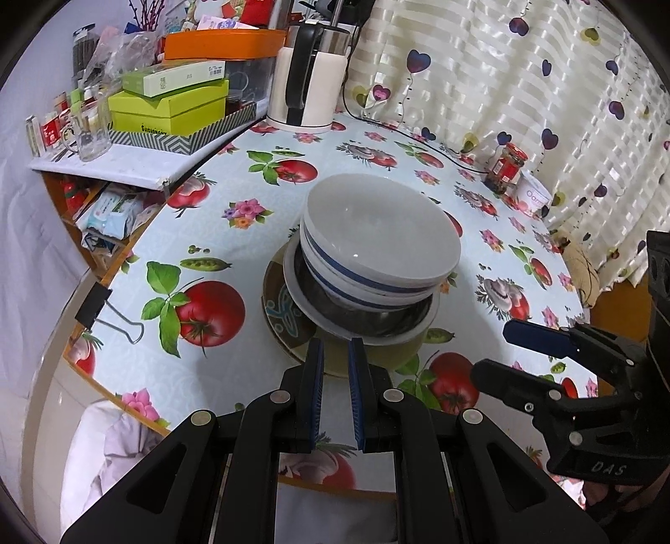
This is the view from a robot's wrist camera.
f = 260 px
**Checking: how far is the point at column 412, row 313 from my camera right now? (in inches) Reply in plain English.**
The point at column 412, row 313 has a depth from the camera of 7.6 inches.

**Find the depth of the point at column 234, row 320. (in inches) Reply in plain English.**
The point at column 234, row 320 appears at a camera distance of 8.4 inches.

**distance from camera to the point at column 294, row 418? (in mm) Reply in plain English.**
Seen from the camera, the point at column 294, row 418 lies at a depth of 73 millimeters.

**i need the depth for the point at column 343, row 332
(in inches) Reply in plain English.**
Measured from the camera, the point at column 343, row 332 is 6.3 inches away.

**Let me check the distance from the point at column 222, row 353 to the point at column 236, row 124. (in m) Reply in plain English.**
distance from the point at column 222, row 353 to the point at column 236, row 124 is roughly 0.458 meters

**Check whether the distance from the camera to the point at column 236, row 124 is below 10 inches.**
no

